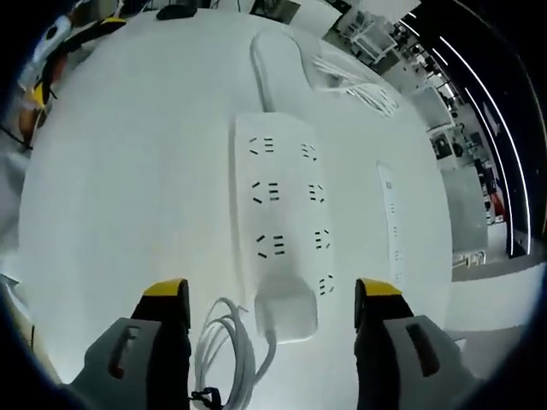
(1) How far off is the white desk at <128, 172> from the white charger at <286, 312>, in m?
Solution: 0.181 m
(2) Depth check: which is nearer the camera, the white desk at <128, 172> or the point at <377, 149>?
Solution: the white desk at <128, 172>
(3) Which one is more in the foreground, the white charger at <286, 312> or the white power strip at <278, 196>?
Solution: the white charger
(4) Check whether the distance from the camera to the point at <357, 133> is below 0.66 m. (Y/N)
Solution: Y
